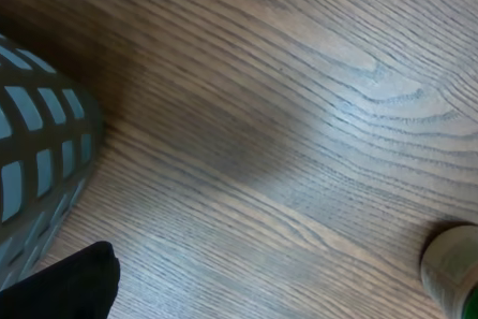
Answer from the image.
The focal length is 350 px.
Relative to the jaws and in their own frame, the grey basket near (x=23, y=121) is 0.100 meters to the left, 0.021 meters up and 0.050 meters forward.
